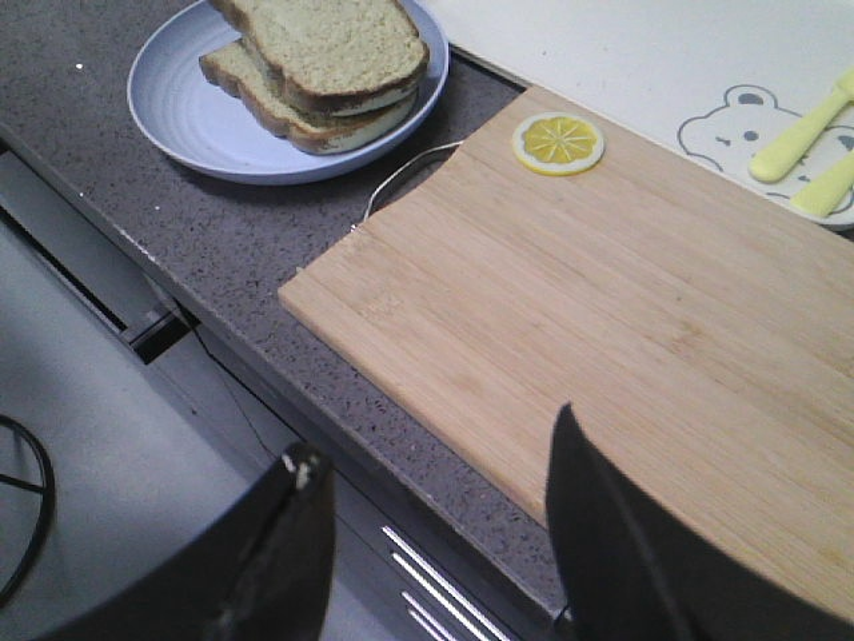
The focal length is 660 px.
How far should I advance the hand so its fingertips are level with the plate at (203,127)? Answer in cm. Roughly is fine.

Still 39 centimeters.

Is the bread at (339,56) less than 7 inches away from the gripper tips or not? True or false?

false

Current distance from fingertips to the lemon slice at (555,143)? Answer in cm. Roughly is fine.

It's 34 centimeters.

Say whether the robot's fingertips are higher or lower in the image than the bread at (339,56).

In the image, the robot's fingertips appear lower than the bread at (339,56).

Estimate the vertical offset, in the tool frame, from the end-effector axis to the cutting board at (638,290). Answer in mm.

It's 47 millimeters down in the gripper's frame.

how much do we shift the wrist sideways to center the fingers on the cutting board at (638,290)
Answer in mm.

112 millimeters right, approximately.

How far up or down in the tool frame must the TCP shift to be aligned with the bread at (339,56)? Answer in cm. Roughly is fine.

It's 7 centimeters up.

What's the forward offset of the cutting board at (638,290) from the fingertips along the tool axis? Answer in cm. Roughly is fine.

About 24 centimeters, forward only.

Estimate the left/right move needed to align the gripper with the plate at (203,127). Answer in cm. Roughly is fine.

16 centimeters left, more or less.

